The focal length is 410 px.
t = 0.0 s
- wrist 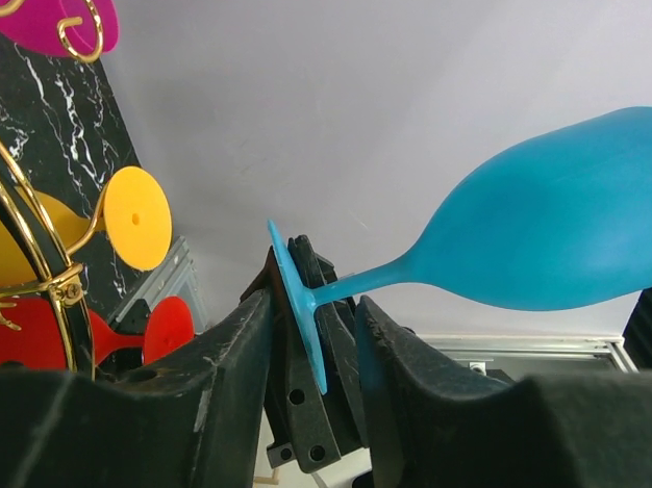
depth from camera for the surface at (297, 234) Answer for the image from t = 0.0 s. It's about 83.0 cm away.
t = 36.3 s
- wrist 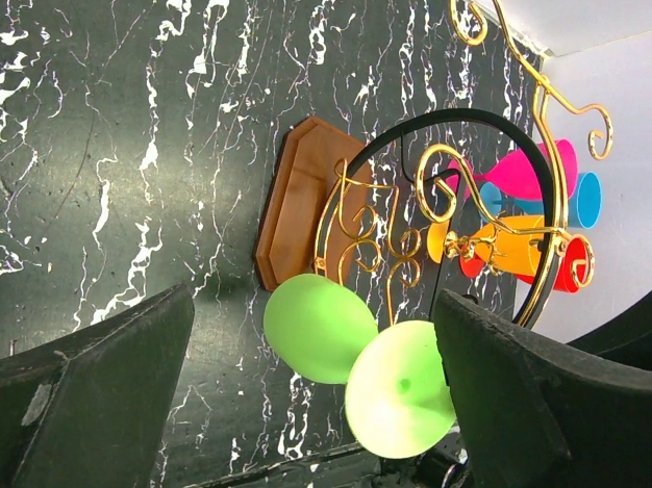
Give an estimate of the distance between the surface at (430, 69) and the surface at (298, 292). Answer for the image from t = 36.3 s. About 47.0 cm.
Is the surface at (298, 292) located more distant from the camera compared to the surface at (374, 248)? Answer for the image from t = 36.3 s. no
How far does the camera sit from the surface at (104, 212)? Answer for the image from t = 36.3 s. Close to 36.9 cm.
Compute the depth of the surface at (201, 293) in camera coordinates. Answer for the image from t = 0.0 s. That's 96.3 cm.
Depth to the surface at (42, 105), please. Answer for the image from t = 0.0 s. 52.7 cm or so.
